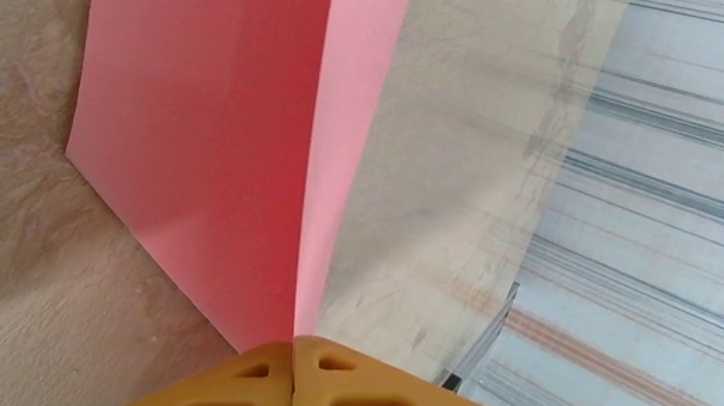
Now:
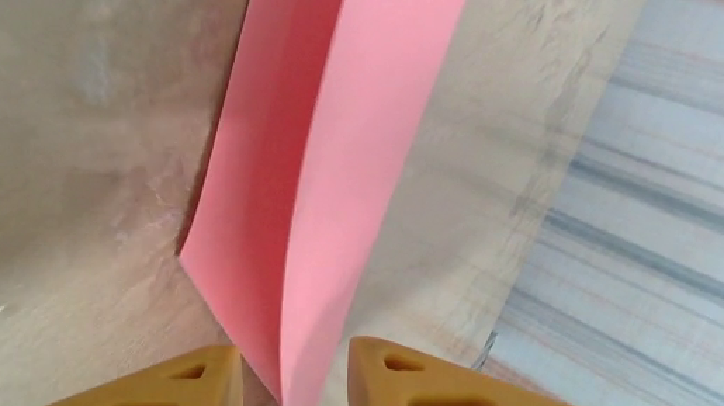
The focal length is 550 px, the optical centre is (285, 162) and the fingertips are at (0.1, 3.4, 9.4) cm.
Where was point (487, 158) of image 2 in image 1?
[491, 89]
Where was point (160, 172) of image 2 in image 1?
out of view
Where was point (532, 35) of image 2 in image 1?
out of view
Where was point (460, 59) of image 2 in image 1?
out of view
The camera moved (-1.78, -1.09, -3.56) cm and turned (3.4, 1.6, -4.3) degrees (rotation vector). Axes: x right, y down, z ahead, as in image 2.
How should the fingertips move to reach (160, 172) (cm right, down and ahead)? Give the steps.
Match in image 1: out of view, so can't triangulate
Estimated depth: about 10.9 cm
Right of the camera = (x - centre x) * depth / focal length = (160 - 285) * 10.9 / 550 = -2.5 cm
Down from the camera = (y - centre y) * depth / focal length = (172 - 162) * 10.9 / 550 = 0.2 cm
Offset = (right, down, depth) - fingertips = (-2.5, 0.2, 10.9) - (0.1, 3.4, 9.4) = (-2.6, -3.2, 1.5) cm
Between the fingers? no
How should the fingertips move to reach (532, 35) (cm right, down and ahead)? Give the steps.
Match in image 1: out of view, so can't triangulate
Estimated depth: about 27.7 cm
Right of the camera = (x - centre x) * depth / focal length = (532 - 285) * 27.7 / 550 = 12.4 cm
Down from the camera = (y - centre y) * depth / focal length = (35 - 162) * 27.7 / 550 = -6.4 cm
Offset = (right, down, depth) - fingertips = (12.4, -6.4, 27.7) - (0.1, 3.4, 9.4) = (12.3, -9.8, 18.3) cm
Between the fingers? no
